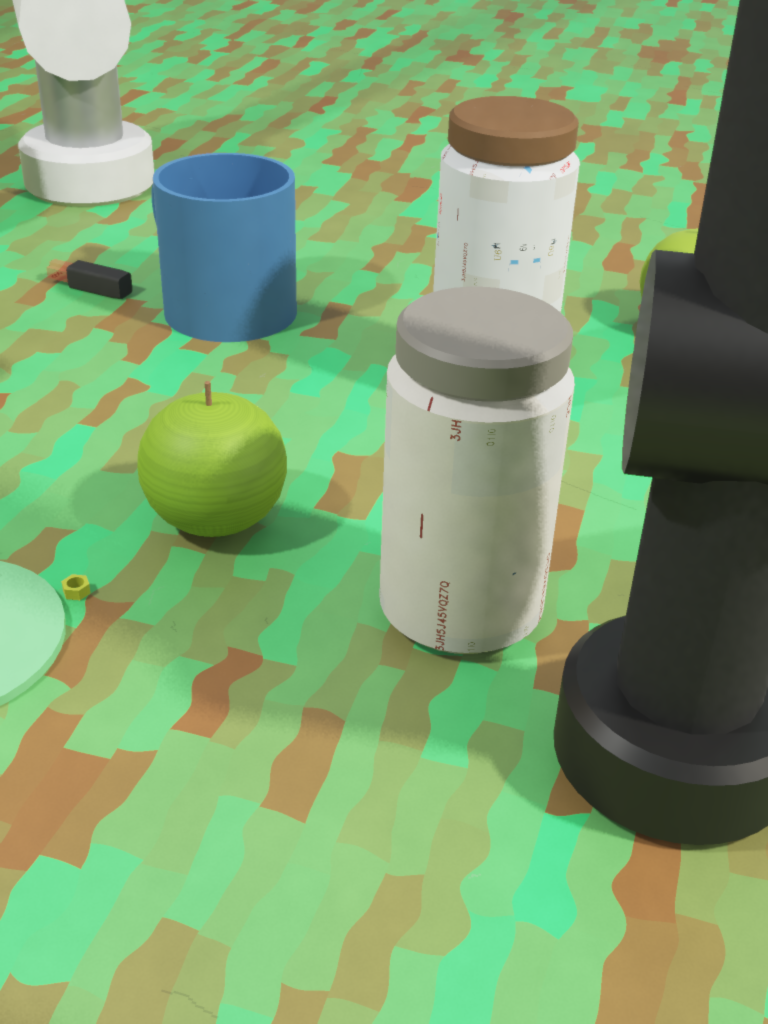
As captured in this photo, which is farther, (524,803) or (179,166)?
(179,166)

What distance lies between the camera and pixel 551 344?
14.98 inches

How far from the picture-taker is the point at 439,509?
40.2cm

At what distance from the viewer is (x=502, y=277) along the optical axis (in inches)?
21.29

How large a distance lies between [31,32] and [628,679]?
22.98 inches

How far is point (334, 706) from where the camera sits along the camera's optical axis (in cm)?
41.9

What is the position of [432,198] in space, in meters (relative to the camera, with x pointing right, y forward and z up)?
(0.034, 0.833, 0.221)

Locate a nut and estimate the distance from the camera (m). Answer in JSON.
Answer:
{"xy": [74, 583], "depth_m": 0.468}

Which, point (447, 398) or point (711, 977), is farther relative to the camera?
point (447, 398)

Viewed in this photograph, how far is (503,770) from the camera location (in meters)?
0.397

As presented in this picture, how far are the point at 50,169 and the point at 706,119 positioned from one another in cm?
55.2

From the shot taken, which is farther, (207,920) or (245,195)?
(245,195)

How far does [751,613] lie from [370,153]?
0.657 meters

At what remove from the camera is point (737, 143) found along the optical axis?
0.917 feet

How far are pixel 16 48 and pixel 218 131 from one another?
319 millimetres

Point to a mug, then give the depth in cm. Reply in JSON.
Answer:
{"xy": [226, 245], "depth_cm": 61.3}

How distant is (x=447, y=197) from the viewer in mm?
537

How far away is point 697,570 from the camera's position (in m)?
0.332

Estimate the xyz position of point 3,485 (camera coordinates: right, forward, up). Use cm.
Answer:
(-16.9, 52.6, 1.2)
